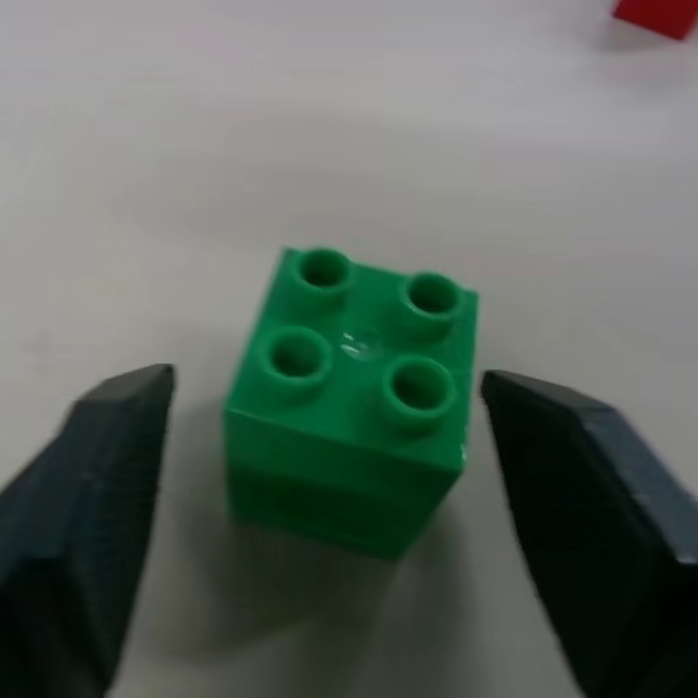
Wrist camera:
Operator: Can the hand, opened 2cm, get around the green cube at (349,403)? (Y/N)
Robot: N
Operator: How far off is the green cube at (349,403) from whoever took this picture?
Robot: About 8.1cm
